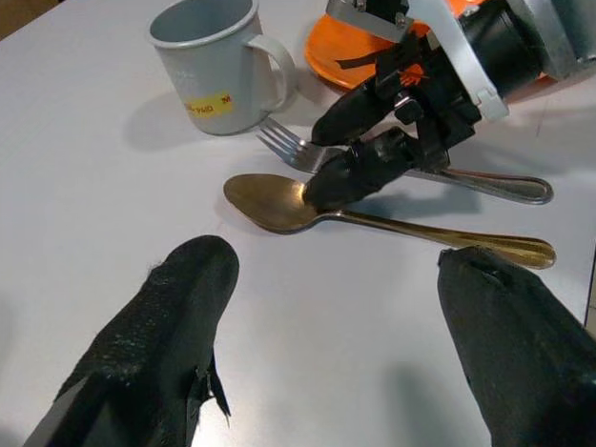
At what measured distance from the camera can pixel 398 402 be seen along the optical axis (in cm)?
17.2

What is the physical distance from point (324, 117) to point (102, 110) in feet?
0.785

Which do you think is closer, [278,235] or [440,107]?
[440,107]

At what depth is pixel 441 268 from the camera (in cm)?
10.1

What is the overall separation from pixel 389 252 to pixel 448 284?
0.404 ft

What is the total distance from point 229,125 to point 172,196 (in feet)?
0.229

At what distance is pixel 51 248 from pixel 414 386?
0.831 feet

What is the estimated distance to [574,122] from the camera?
0.253m

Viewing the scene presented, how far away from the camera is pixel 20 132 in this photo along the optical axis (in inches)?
14.76

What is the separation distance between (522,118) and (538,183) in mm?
61

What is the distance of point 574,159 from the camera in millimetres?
234

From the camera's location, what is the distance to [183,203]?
0.275m

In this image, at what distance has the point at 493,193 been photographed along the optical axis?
0.750 feet

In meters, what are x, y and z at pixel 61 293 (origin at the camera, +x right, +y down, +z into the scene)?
(-0.151, 0.045, 0.249)

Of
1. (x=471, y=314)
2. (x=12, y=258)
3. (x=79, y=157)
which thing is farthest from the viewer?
(x=79, y=157)

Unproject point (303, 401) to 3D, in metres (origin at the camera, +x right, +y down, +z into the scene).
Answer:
(0.003, 0.083, 0.180)

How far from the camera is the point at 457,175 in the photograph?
0.242 metres

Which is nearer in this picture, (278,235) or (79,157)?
(278,235)

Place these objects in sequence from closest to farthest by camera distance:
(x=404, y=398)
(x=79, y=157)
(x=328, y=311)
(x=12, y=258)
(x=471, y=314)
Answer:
(x=471, y=314) → (x=404, y=398) → (x=328, y=311) → (x=12, y=258) → (x=79, y=157)

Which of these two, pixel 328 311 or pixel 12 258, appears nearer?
pixel 328 311

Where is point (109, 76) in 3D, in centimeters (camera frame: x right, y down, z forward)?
(-19.8, -15.4, 40.8)

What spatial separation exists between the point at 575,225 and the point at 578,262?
0.024m

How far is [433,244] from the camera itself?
21.6 centimetres
